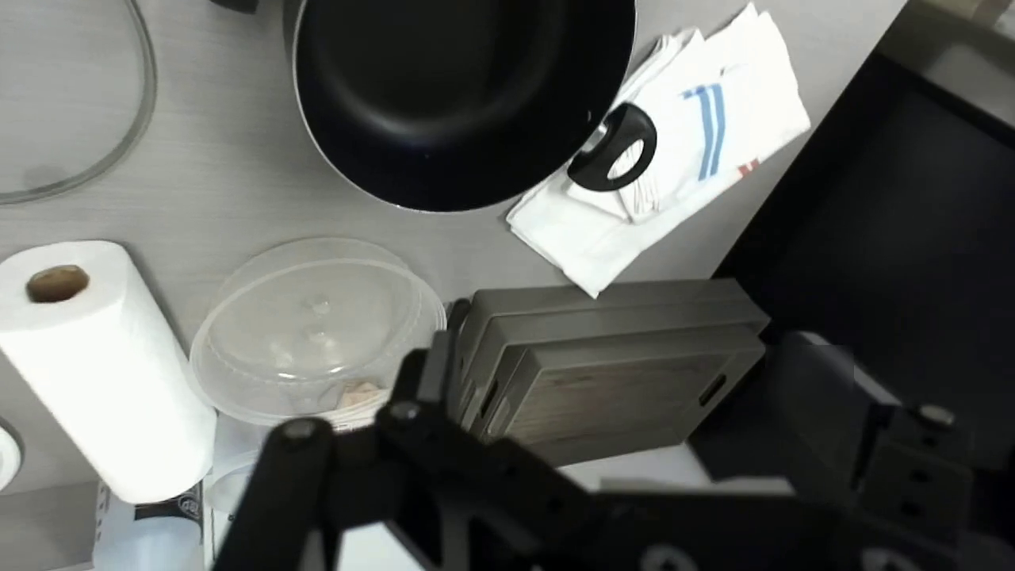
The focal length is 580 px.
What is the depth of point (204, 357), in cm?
59.2
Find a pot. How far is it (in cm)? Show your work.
Location: (456, 90)
Edge pixels: (300, 105), (633, 105)
Apparent size = 633 - 300 = 333 px
True size ~ 28.2 cm
Distance from the camera = focal length * true size / apparent size = 580 * 28.2 / 333 = 49.1 cm
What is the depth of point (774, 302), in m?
0.86
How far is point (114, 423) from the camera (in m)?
0.52
